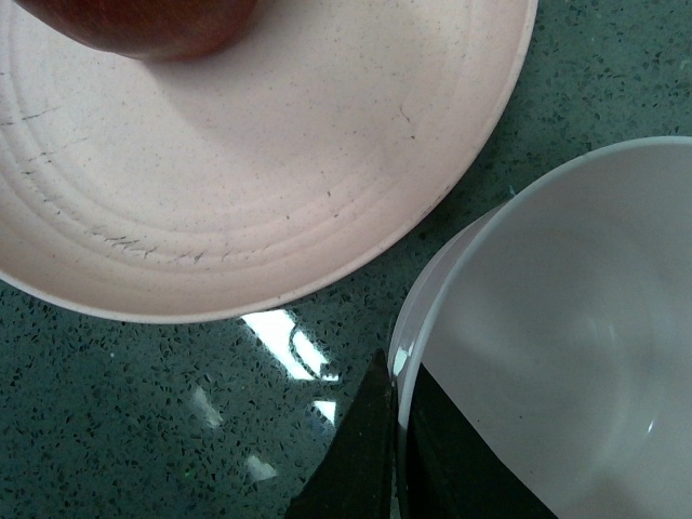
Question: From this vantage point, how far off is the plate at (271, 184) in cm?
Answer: 15.7 cm

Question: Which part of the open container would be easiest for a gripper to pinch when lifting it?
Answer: Rim

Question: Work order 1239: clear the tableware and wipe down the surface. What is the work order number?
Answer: Work order 1239

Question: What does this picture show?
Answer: A pale pink plate with a round reddish-brown object on it sits on a shiny green speckled surface, next to a white cup or bowl with dark gripper fingers at its edge.

